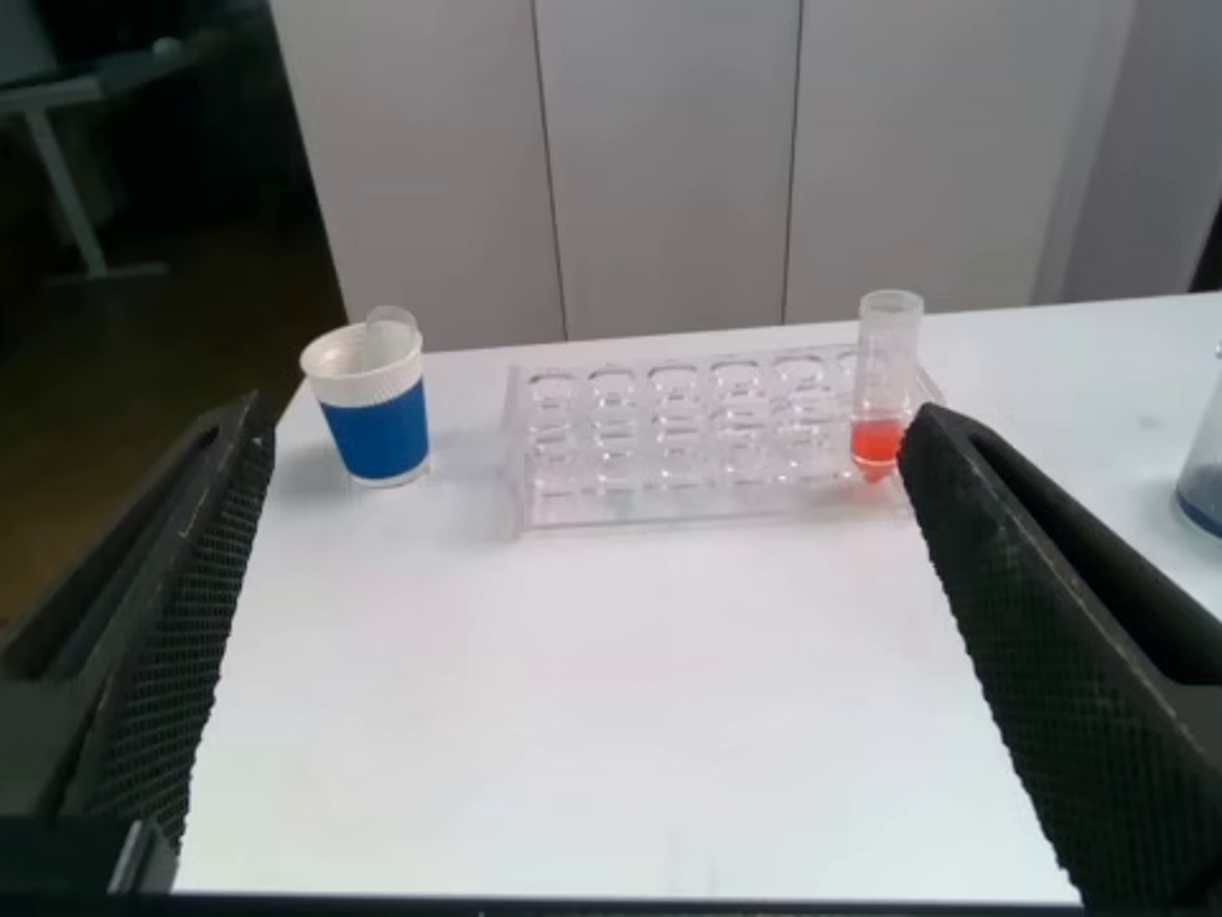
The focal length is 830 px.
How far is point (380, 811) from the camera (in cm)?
35.5
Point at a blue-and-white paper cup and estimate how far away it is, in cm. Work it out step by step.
Position in the image: (362, 357)
Opposite edges: (351, 327), (416, 477)
Size in the image = sqrt((416 - 351)**2 + (477 - 327)**2) = 163 px
Actual size ~ 10.8 cm
Distance from the camera = focal length * actual size / size in the image = 830 * 10.8 / 163 = 55.0 cm
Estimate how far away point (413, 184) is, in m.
1.292
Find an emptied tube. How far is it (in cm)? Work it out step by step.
Position in the image: (889, 309)
Opposite edges: (877, 481), (893, 290)
Size in the image = sqrt((893 - 877)**2 + (481 - 290)**2) = 192 px
Actual size ~ 10.7 cm
Distance from the camera = focal length * actual size / size in the image = 830 * 10.7 / 192 = 46.3 cm
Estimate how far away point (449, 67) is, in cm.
123.5
